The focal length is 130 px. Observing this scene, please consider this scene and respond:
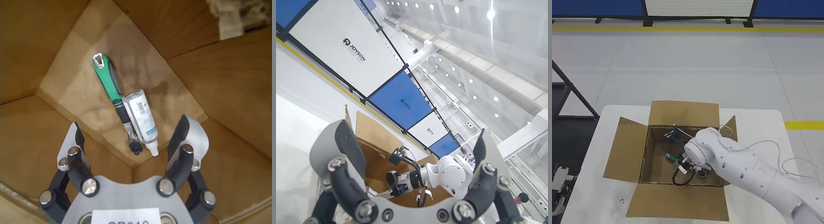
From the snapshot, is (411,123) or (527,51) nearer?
(411,123)

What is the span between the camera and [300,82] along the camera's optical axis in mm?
1496

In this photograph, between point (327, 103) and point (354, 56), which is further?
point (354, 56)

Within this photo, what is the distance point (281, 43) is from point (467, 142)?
332.30 inches

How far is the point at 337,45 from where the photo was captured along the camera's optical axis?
204.5cm

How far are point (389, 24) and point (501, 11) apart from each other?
703.5cm

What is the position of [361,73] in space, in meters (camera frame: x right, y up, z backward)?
(-0.901, 0.682, -2.400)

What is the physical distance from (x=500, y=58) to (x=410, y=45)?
19.457 feet

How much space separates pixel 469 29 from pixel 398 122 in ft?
27.690

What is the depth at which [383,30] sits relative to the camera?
2191 mm

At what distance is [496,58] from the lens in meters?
8.229

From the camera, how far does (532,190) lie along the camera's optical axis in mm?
6944

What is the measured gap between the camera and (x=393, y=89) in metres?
2.810

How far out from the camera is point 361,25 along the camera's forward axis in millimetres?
1997

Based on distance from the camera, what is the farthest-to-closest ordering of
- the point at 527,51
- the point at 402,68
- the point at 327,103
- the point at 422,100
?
the point at 527,51, the point at 422,100, the point at 402,68, the point at 327,103

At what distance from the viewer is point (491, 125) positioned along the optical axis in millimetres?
8740

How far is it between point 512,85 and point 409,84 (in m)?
7.502

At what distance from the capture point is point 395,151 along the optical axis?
39.9cm

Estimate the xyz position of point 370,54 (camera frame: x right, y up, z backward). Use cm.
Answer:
(-69.7, 96.4, -227.5)

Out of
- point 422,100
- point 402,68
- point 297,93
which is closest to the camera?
point 297,93

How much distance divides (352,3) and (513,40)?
8.299 m

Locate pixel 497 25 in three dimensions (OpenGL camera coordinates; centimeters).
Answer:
(461.7, 469.6, -704.5)

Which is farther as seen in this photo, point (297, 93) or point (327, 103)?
point (327, 103)
